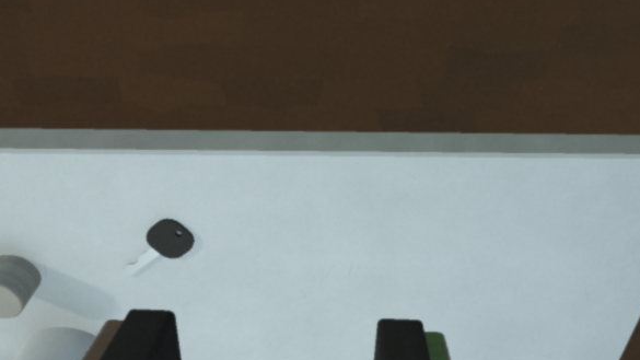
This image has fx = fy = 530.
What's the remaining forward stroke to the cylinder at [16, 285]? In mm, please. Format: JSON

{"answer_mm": 191}

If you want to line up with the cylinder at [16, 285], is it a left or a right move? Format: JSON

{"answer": "left"}

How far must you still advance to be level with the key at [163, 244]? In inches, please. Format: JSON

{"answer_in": 8.3}

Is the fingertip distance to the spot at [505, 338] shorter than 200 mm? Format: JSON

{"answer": false}

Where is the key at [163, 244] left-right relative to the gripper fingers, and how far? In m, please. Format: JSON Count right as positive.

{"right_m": -0.100}

